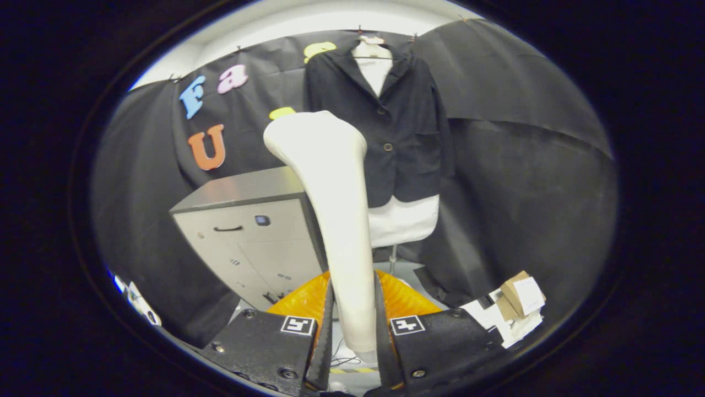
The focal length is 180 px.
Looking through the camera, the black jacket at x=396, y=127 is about 451 mm away.
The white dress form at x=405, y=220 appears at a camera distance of 557 mm.
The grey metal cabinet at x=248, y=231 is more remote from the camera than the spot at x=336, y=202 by 304 mm.
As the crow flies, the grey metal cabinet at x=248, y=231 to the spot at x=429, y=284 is 1312 mm.
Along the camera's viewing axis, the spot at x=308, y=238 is 474 mm out.
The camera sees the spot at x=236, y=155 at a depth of 801 mm.
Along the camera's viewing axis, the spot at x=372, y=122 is 440 mm out.
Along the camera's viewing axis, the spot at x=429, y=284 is 1165 mm out.
